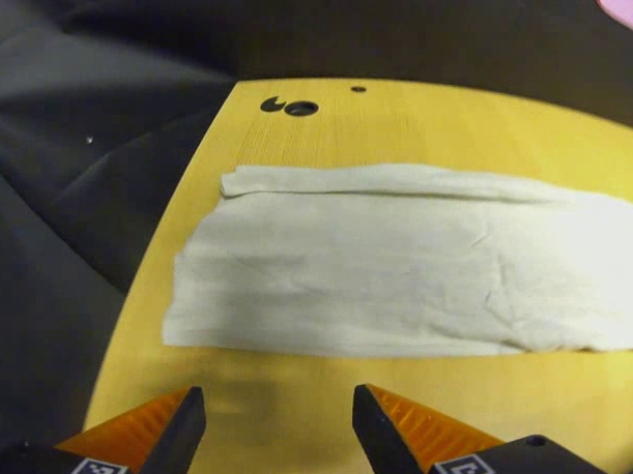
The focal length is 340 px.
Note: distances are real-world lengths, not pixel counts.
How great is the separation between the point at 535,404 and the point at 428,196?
0.280 metres

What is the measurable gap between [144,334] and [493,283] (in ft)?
1.150

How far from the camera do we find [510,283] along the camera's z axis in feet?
0.988

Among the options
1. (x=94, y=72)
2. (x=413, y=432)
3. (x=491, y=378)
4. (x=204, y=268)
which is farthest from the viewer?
(x=94, y=72)

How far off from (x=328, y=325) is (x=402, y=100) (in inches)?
18.62

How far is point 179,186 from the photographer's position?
0.420 meters

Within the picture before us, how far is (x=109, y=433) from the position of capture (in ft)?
0.257

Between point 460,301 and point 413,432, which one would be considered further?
point 460,301

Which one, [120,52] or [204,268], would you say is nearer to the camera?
[204,268]

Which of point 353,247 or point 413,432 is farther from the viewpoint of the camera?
point 353,247

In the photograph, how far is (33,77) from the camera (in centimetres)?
34.4

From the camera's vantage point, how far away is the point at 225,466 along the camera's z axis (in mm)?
197

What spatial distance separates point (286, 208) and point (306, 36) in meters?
0.353

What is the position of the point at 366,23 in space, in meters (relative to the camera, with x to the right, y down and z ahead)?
(0.091, -0.382, 0.418)

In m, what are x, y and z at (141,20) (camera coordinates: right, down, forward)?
(-0.267, -0.407, 0.371)

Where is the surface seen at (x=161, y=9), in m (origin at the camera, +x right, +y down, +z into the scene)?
(-0.226, -0.412, 0.360)

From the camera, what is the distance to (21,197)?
0.407m

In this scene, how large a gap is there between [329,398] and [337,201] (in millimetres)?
232

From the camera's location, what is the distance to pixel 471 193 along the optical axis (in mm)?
367

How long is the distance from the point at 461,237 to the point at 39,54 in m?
0.713

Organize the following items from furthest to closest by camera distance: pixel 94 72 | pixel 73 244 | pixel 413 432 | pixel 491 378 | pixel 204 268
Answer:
1. pixel 73 244
2. pixel 94 72
3. pixel 204 268
4. pixel 491 378
5. pixel 413 432

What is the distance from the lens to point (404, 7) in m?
0.377

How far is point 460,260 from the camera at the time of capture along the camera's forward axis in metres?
0.319
